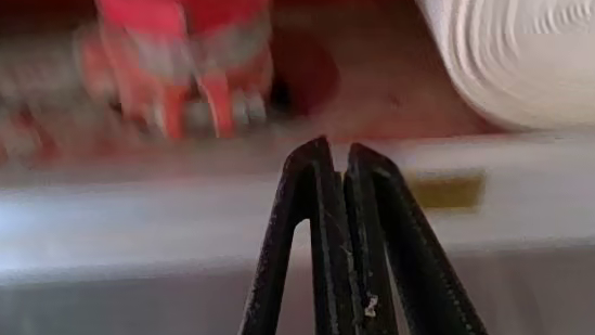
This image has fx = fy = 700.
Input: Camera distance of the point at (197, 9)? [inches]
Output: Somewhere near 13.3 in.
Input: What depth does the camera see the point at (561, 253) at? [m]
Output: About 0.428 m.
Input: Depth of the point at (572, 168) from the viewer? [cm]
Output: I'd estimate 36.9 cm.
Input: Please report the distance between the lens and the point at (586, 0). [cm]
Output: Around 33.4 cm.
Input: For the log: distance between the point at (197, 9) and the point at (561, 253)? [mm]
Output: Just about 260 mm.
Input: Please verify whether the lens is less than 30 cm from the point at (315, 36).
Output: no
